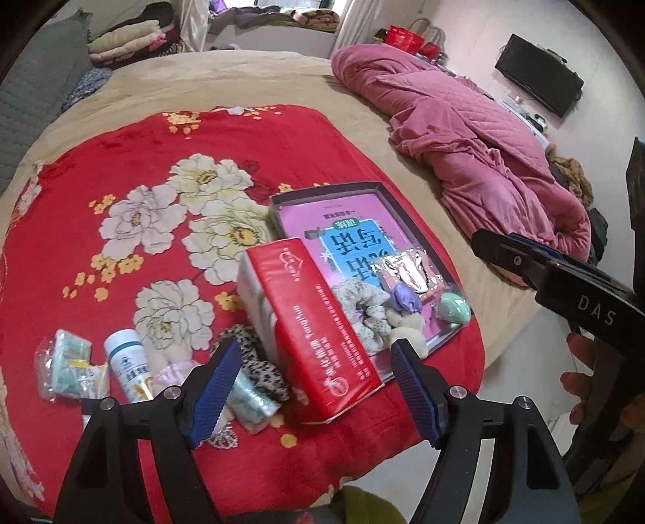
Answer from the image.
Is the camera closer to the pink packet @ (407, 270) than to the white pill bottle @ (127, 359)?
no
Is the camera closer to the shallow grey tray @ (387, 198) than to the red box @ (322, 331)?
no
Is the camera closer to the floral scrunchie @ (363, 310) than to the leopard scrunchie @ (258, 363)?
no
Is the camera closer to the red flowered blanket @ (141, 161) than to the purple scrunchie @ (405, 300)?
no
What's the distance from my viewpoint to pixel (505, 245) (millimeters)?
111
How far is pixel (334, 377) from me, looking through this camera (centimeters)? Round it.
20
